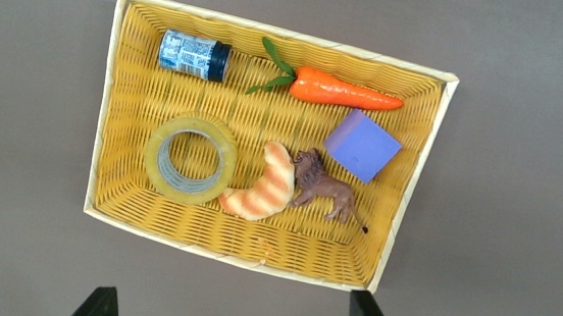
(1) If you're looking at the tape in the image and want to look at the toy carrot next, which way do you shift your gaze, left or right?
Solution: Right
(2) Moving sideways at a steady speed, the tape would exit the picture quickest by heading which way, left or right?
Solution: Left
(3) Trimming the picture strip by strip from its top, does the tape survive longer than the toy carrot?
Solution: Yes
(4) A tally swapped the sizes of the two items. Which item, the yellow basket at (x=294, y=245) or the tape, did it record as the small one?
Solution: The yellow basket
